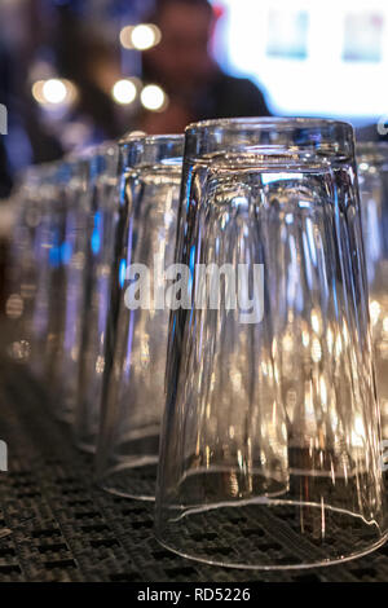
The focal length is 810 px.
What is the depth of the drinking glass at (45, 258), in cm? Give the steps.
Edge pixels: (53, 164), (42, 380)
Physical size ≈ 24.2 cm
Size in the image = √((53 - 42)² + (380 - 164)²) = 216 px
Depth = focal length × physical size / size in the image = 810 × 24.2 / 216 = 90.8 cm
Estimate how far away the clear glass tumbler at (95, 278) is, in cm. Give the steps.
Edge pixels: (105, 143), (87, 451)
Physical size ≈ 23.5 cm
Size in the image = √((105 - 87)² + (451 - 143)²) = 309 px
Depth = focal length × physical size / size in the image = 810 × 23.5 / 309 = 61.6 cm
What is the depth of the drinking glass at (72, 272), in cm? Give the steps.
Edge pixels: (82, 152), (60, 420)
Physical size ≈ 25.7 cm
Size in the image = √((82 - 60)² + (420 - 152)²) = 269 px
Depth = focal length × physical size / size in the image = 810 × 25.7 / 269 = 77.4 cm
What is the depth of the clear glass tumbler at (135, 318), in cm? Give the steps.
Edge pixels: (155, 135), (125, 496)
Physical size ≈ 22.1 cm
Size in the image = √((155 - 125)² + (496 - 135)²) = 362 px
Depth = focal length × physical size / size in the image = 810 × 22.1 / 362 = 49.5 cm
